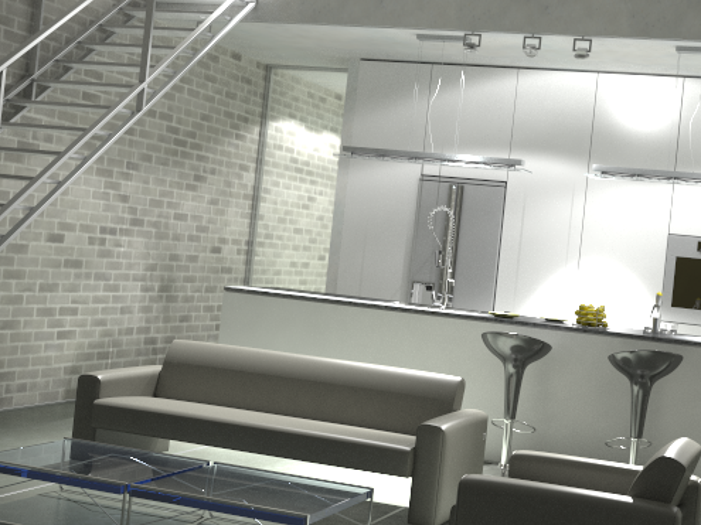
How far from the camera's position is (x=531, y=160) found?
10.3 m

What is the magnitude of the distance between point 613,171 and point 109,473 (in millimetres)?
4607

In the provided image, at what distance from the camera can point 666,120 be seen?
9.92 metres

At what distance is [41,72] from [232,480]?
403 cm

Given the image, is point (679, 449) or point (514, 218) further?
point (514, 218)

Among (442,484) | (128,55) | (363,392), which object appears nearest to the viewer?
(442,484)

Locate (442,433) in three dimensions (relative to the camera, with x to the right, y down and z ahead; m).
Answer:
(0.45, 0.84, 6.14)

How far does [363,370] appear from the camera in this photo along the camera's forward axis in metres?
7.03

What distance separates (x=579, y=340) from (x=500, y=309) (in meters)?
2.17

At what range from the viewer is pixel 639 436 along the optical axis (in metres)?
7.60

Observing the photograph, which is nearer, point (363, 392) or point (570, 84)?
point (363, 392)

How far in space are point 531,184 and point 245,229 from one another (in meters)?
2.96

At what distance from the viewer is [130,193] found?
32.8ft

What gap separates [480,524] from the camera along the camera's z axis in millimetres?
4713

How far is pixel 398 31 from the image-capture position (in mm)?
9390

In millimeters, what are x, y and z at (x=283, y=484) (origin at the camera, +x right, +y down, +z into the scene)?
(-297, 1004, 5725)

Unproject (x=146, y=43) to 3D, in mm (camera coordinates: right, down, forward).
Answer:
(-1325, -1433, 8281)

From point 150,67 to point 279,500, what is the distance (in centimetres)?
405

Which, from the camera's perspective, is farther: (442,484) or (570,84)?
(570,84)

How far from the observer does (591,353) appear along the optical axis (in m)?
8.20

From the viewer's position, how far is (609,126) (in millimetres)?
10090

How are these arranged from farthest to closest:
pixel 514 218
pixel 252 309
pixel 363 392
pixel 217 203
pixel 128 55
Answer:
pixel 217 203
pixel 514 218
pixel 128 55
pixel 252 309
pixel 363 392

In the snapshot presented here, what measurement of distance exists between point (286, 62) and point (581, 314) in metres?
4.46
